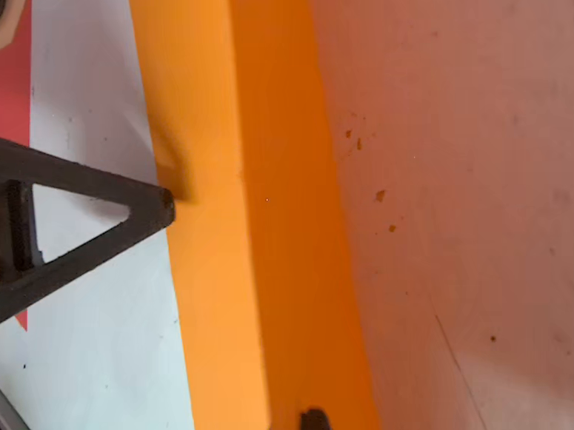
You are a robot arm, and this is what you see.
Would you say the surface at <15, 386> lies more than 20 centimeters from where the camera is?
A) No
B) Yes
B)

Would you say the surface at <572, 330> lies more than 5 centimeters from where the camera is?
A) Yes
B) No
A)

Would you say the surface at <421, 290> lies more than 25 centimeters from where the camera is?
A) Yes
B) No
B)

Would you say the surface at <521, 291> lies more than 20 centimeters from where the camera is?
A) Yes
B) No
B)

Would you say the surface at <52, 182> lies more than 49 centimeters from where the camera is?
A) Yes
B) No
B)

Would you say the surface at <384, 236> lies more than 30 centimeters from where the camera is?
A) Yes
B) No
B)

